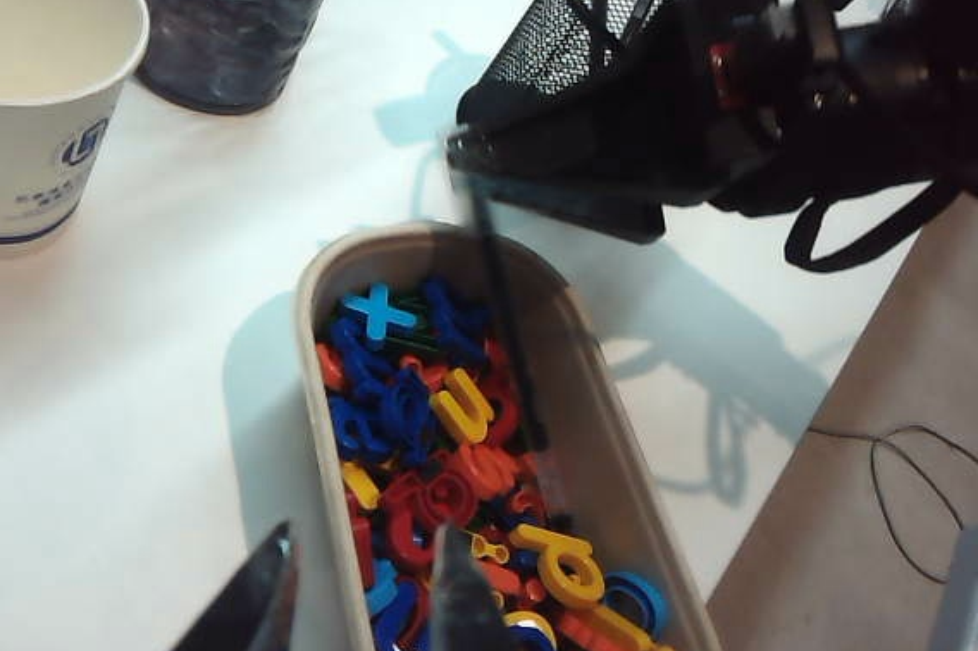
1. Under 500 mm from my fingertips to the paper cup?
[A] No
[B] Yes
[B] Yes
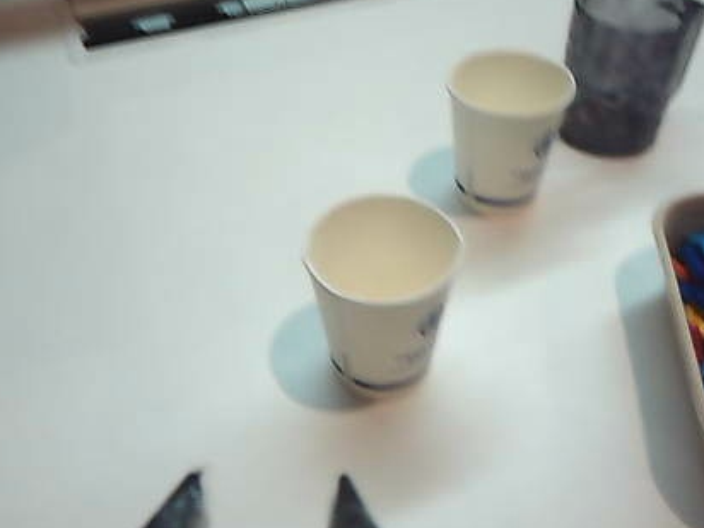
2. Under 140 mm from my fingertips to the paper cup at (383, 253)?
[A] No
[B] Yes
[A] No
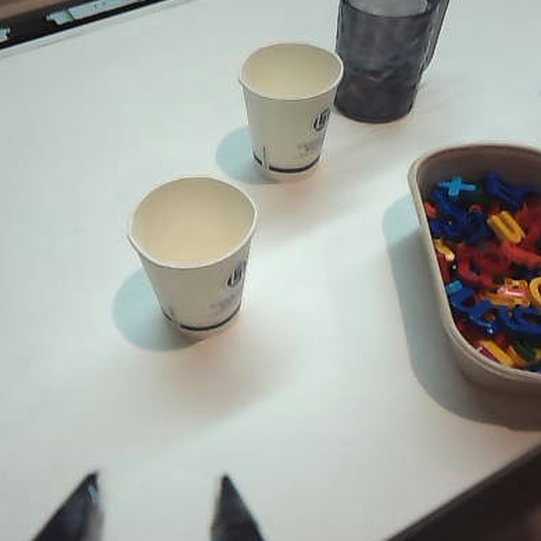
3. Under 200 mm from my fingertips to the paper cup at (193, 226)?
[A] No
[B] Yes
[A] No
